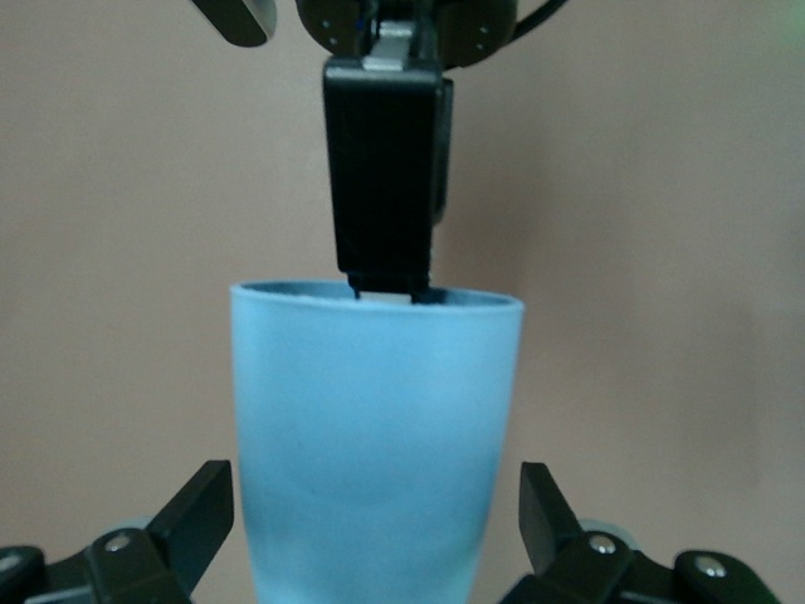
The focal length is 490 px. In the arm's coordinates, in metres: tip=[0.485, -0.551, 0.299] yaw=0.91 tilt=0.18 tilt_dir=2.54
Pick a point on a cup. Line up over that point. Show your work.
Cup: at (374, 441)
Going straight down, the gripper lands at: (375, 491)
Offset right in the picture ~ 0.002 m
Offset up in the picture ~ 0.022 m
Picture right, in the arm's axes = (cos(yaw), sin(yaw)) = (cos(0.91), sin(0.91)) = (0.614, 0.790)
Picture up, in the arm's axes = (-sin(yaw), cos(yaw)) = (-0.790, 0.614)
Move = offset right * picture right + offset up * picture up = 0.002 * (0.614, 0.790) + 0.022 * (-0.790, 0.614) = (-0.016, 0.015) m
Goal = tip + move = (0.485, -0.551) + (-0.016, 0.015) = (0.469, -0.536) m
Distance to move = sqrt((-0.016)**2 + 0.015**2) = 0.022 m
Already lined up (within 0.02 m)? 0.022 >= 0.02, so no
